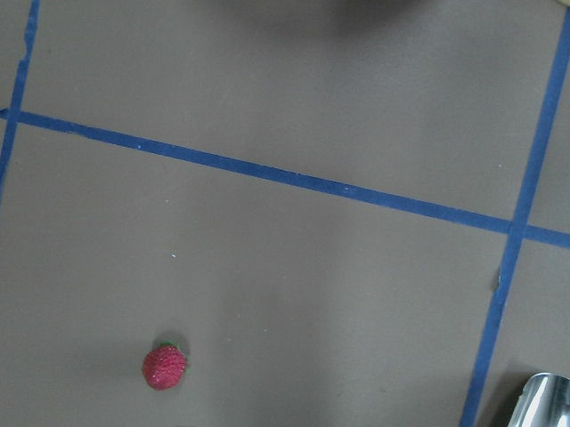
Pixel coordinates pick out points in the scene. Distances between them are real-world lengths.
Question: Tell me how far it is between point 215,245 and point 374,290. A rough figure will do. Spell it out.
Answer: twelve centimetres

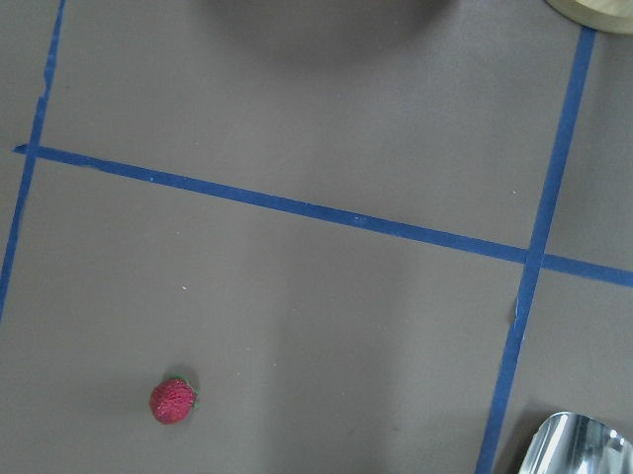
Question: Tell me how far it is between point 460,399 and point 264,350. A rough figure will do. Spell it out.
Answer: fourteen centimetres

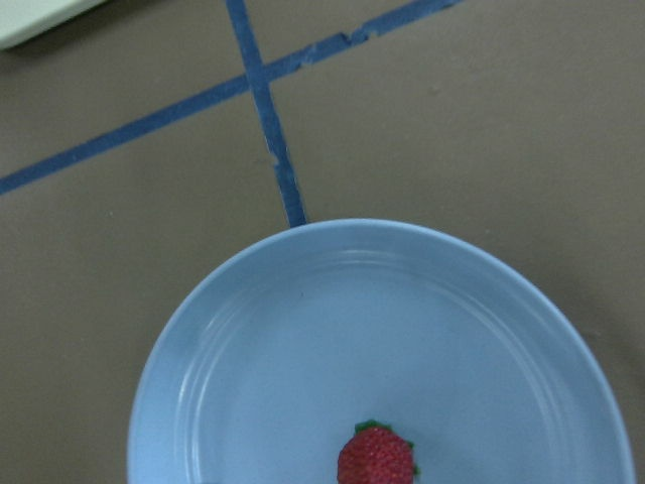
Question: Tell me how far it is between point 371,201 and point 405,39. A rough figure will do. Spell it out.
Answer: seven centimetres

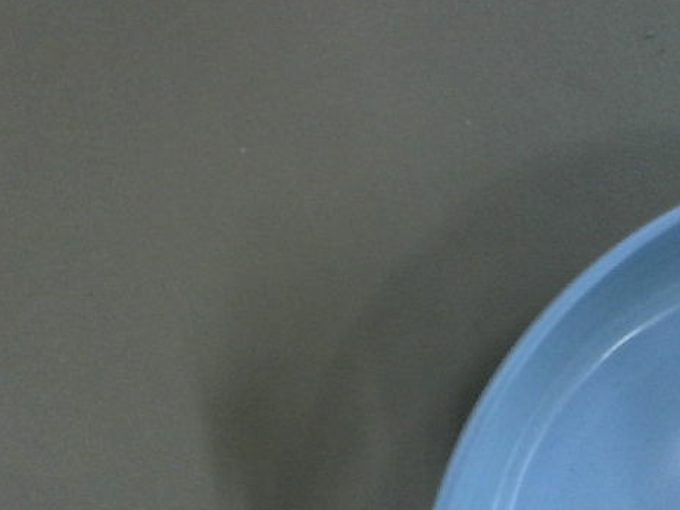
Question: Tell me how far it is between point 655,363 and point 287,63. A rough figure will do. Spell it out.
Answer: eleven centimetres

